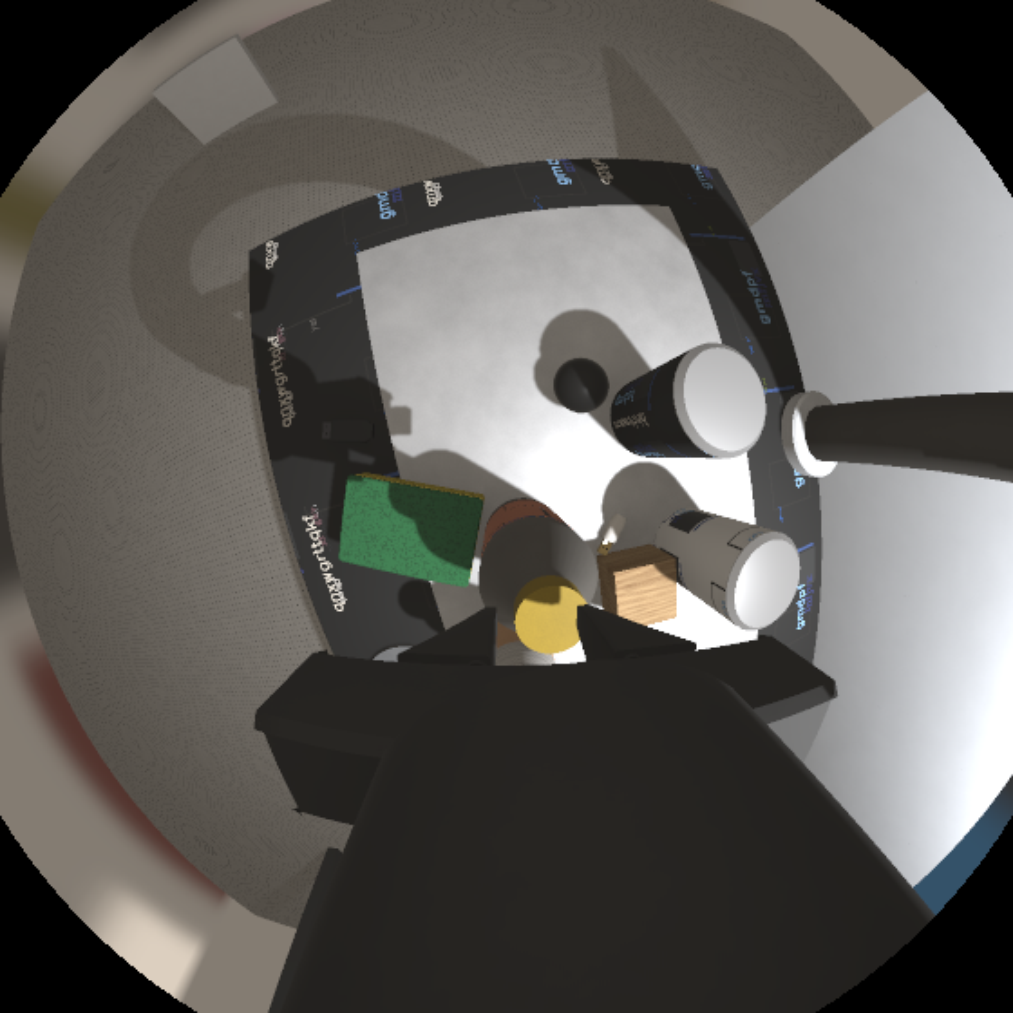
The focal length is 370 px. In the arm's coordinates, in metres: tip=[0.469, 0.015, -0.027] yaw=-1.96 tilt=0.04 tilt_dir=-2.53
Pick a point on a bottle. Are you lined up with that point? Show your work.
Bottle: at (529, 561)
Where the gripper would land: (534, 605)
Error right in the image ≈ 0.000 m
Error up in the image ≈ 0.010 m
Image right, in the arm's axes = (cos(yaw), sin(yaw)) = (cos(-1.96), sin(-1.96)) = (-0.379, -0.925)
Image up, in the arm's axes = (-sin(yaw), cos(yaw)) = (0.925, -0.379)
Move = error right × image right + error up × image up = 0.000 × (-0.379, -0.925) + 0.010 × (0.925, -0.379) = (0.009, -0.004) m
Goal = tip + move = (0.469, 0.015) + (0.009, -0.004) = (0.478, 0.011) m
Length of the move = √(0.009² + (-0.004)²) = 0.010 m
Lined up (within 0.02 m)? 0.010 < 0.02, so yes
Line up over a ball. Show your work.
Ball: at (581, 386)
Where the gripper would land: (534, 605)
Error right in the image ≈ 0.046 m
Error up in the image ≈ 0.106 m
Image right, in the arm's axes = (cos(yaw), sin(yaw)) = (cos(-1.96), sin(-1.96)) = (-0.379, -0.925)
Image up, in the arm's axes = (-sin(yaw), cos(yaw)) = (0.925, -0.379)
Move = error right × image right + error up × image up = 0.046 × (-0.379, -0.925) + 0.106 × (0.925, -0.379) = (0.081, -0.083) m
Goal = tip + move = (0.469, 0.015) + (0.081, -0.083) = (0.550, -0.068) m
Length of the move = √(0.081² + (-0.083)²) = 0.116 m
Lined up before the move (within 0.02 m)? 0.116 ≥ 0.02, so no
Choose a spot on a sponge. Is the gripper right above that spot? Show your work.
Sponge: at (409, 529)
Where the gripper would land: (534, 605)
Error right in the image ≈ -0.077 m
Error up in the image ≈ 0.006 m
Image right, in the arm's axes = (cos(yaw), sin(yaw)) = (cos(-1.96), sin(-1.96)) = (-0.379, -0.925)
Image up, in the arm's axes = (-sin(yaw), cos(yaw)) = (0.925, -0.379)
Move = error right × image right + error up × image up = -0.077 × (-0.379, -0.925) + 0.006 × (0.925, -0.379) = (0.035, 0.069) m
Goal = tip + move = (0.469, 0.015) + (0.035, 0.069) = (0.504, 0.084) m
Length of the move = √(0.035² + 0.069²) = 0.077 m
Lined up (within 0.02 m)? 0.077 ≥ 0.02, so no
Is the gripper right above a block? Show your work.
Block: at (639, 585)
Where the gripper would land: (534, 605)
Error right in the image ≈ 0.091 m
Error up in the image ≈ -0.036 m (as if seen from straight overhead; perspective puts the point's pixel above the landing spot)
Image right, in the arm's axes = (cos(yaw), sin(yaw)) = (cos(-1.96), sin(-1.96)) = (-0.379, -0.925)
Image up, in the arm's axes = (-sin(yaw), cos(yaw)) = (0.925, -0.379)
Move = error right × image right + error up × image up = 0.091 × (-0.379, -0.925) + (-0.036) × (0.925, -0.379) = (-0.068, -0.071) m
Goal = tip + move = (0.469, 0.015) + (-0.068, -0.071) = (0.401, -0.056) m
Length of the move = √((-0.068)² + (-0.071)²) = 0.098 m
Lined up (within 0.02 m)? 0.098 ≥ 0.02, so no
